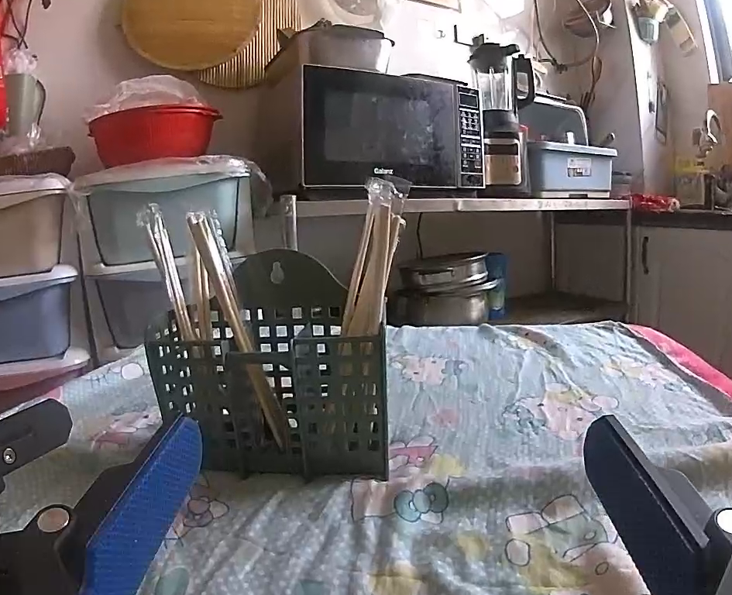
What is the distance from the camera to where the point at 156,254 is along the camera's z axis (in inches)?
14.16

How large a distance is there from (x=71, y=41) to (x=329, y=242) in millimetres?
928

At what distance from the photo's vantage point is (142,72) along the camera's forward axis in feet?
3.371

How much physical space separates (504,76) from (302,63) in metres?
0.576

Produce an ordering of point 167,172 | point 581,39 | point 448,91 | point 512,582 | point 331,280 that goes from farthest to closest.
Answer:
point 581,39 > point 448,91 > point 167,172 > point 331,280 > point 512,582

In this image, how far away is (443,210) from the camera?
1034 mm

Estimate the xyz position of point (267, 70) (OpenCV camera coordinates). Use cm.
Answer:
(-25.9, -58.2, 111.0)

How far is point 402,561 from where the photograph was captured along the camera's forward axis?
0.770ft

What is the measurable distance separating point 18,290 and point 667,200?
5.818 feet

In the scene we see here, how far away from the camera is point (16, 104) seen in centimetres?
84.1

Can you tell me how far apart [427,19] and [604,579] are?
162.7cm

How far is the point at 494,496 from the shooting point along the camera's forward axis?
28.3 centimetres

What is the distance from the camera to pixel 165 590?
20.4cm

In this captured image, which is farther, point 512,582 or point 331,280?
point 331,280

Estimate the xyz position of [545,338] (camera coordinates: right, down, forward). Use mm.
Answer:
(248, 57, 626)

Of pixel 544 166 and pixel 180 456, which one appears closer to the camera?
pixel 180 456

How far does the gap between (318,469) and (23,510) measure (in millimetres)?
232

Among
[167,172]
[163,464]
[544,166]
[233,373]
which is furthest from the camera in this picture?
[544,166]

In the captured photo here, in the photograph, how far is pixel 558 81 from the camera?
5.586 feet

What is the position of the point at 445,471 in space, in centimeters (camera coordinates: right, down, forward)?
(5.5, 12.4, 31.9)

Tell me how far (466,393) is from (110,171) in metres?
0.709

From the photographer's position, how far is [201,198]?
0.843 m

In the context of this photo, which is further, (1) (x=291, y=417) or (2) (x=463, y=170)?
(2) (x=463, y=170)
